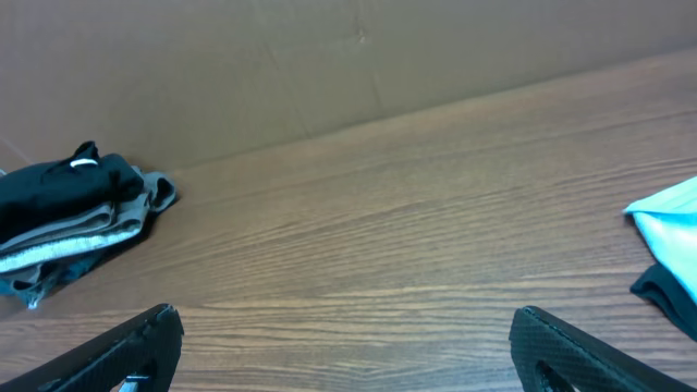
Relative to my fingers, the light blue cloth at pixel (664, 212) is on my right.
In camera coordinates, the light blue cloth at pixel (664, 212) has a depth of 267 mm.
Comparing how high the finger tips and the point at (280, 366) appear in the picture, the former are higher.
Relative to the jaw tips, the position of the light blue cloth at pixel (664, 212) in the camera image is higher.
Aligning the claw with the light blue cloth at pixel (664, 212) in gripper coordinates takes 243 mm to the right and 52 mm down.
